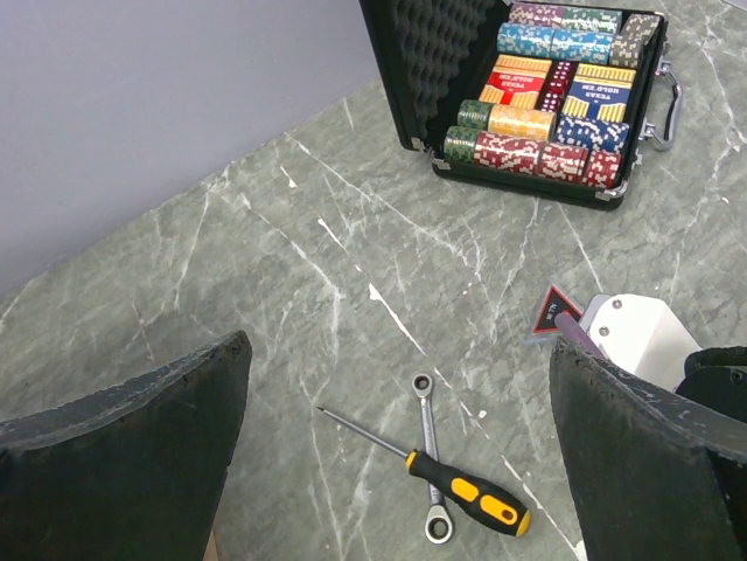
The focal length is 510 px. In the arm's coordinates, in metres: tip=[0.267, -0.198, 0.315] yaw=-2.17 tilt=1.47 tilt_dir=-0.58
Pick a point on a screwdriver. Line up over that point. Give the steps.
Screwdriver: at (484, 501)
Going straight down, the gripper lands at: (463, 507)
Error right in the image ~ 0.017 m
Error up in the image ~ 0.002 m
Image right, in the arm's axes = (cos(yaw), sin(yaw)) = (cos(-2.17), sin(-2.17)) = (-0.564, -0.826)
Image up, in the arm's axes = (-sin(yaw), cos(yaw)) = (0.826, -0.564)
Move = error right * image right + error up * image up = 0.017 * (-0.564, -0.826) + 0.002 * (0.826, -0.564) = (-0.008, -0.015) m
Target = tip + move = (0.267, -0.198) + (-0.008, -0.015) = (0.259, -0.213) m
Length of the move = sqrt((-0.008)**2 + (-0.015)**2) = 0.017 m
Lined up before moving (within 0.02 m)? 0.017 < 0.02, so yes
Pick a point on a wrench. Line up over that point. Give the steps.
Wrench: at (437, 523)
Going straight down, the gripper lands at: (463, 507)
Error right in the image ~ -0.022 m
Error up in the image ~ -0.007 m
Image right, in the arm's axes = (cos(yaw), sin(yaw)) = (cos(-2.17), sin(-2.17)) = (-0.564, -0.826)
Image up, in the arm's axes = (-sin(yaw), cos(yaw)) = (0.826, -0.564)
Move = error right * image right + error up * image up = -0.022 * (-0.564, -0.826) + (-0.007) * (0.826, -0.564) = (0.007, 0.022) m
Target = tip + move = (0.267, -0.198) + (0.007, 0.022) = (0.274, -0.176) m
Length of the move = sqrt(0.007**2 + 0.022**2) = 0.023 m
Lined up before moving (within 0.02 m)? 0.023 >= 0.02, so no
